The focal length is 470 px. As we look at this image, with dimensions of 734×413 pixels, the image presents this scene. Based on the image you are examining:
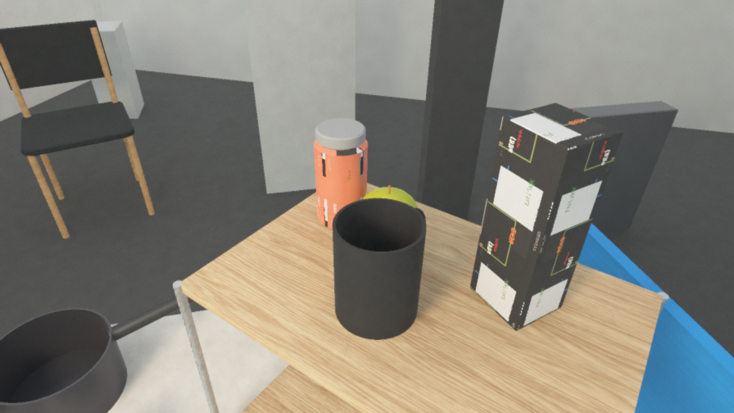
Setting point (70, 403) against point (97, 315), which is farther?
point (97, 315)

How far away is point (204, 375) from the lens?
1.926 feet

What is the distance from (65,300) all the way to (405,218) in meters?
1.91

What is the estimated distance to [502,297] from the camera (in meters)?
0.46

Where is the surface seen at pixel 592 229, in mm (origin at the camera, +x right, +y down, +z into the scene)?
(349, 36, 724)

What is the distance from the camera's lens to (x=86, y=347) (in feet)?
2.59

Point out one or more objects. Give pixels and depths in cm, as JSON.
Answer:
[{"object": "box", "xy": [540, 209], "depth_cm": 38.6}, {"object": "pot", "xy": [65, 358], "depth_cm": 77.4}, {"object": "jar", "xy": [339, 165], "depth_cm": 52.9}, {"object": "mug", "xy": [378, 277], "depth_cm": 40.2}]

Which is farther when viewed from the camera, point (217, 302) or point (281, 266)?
point (281, 266)

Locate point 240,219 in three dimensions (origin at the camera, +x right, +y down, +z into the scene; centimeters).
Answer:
(-63.1, 6.3, 233.3)

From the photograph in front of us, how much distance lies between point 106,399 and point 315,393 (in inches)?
12.09

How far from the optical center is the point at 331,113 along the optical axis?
235.0 centimetres

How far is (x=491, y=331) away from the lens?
0.46 meters

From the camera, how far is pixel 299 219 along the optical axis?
60.7cm

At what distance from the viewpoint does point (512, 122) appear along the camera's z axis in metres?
0.39

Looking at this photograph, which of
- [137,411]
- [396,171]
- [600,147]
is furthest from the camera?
[396,171]

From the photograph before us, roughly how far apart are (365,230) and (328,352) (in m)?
0.12

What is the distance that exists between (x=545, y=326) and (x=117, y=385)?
0.63m

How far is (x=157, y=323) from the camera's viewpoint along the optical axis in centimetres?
84.5
